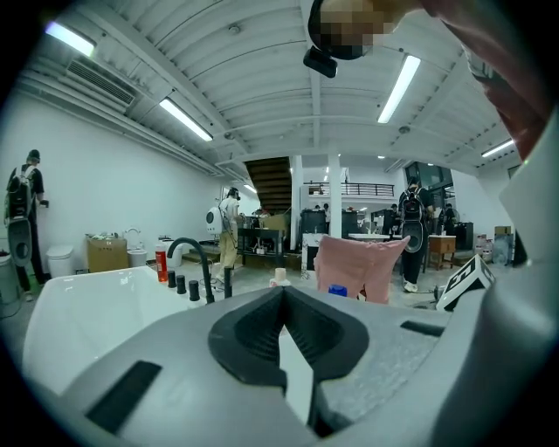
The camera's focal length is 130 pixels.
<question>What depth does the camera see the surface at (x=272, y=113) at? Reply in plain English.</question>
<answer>Measured from the camera, the surface at (x=272, y=113) is 6.5 ft away.</answer>
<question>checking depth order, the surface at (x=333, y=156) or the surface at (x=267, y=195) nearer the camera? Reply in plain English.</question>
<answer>Out of the surface at (x=333, y=156) and the surface at (x=267, y=195), closest to the camera is the surface at (x=333, y=156).</answer>
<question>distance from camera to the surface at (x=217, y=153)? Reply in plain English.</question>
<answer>Judging by eye, the surface at (x=217, y=153) is 10.6 ft from the camera.</answer>
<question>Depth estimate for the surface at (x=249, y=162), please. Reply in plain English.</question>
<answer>Along the camera's viewing axis, the surface at (x=249, y=162) is 11.7 ft out.</answer>
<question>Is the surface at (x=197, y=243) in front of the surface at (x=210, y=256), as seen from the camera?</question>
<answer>yes</answer>
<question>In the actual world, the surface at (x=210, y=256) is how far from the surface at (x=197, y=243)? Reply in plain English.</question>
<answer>Measured point to point, the surface at (x=210, y=256) and the surface at (x=197, y=243) are 9.9 ft apart.</answer>
